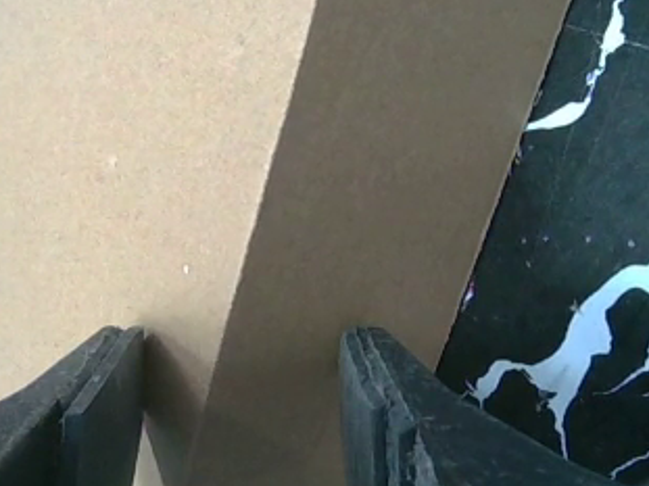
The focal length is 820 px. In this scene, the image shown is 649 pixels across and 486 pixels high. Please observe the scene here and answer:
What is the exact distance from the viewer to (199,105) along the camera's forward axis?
13.4 centimetres

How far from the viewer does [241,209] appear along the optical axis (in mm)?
126

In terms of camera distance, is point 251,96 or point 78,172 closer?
point 251,96

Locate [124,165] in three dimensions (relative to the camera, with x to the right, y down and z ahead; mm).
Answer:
(-37, -14, 149)

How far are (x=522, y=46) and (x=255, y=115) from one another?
5.4 centimetres

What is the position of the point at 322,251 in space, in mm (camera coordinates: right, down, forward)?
(0, 1, 133)

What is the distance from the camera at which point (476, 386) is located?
0.548 ft

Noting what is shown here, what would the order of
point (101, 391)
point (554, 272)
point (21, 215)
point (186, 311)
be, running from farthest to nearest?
point (21, 215), point (554, 272), point (186, 311), point (101, 391)

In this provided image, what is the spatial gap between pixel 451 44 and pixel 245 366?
6.2 cm

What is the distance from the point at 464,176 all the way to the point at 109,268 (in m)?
0.07

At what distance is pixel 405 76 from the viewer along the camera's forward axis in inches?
5.15

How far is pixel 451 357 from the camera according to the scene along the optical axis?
17.2cm

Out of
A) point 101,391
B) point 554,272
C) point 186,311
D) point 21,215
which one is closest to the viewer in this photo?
point 101,391

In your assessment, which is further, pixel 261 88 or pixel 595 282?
pixel 595 282

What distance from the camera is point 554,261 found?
0.511 ft

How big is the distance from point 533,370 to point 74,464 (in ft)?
0.31

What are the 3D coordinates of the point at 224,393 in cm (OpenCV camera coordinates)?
(-1.6, 2.4, 13.2)

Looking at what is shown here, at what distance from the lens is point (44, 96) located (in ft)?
0.56

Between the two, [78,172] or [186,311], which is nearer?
[186,311]

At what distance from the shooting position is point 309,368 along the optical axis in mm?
140

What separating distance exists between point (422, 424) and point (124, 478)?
0.06m

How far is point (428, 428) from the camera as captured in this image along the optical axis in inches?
3.48

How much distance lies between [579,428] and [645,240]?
36 millimetres
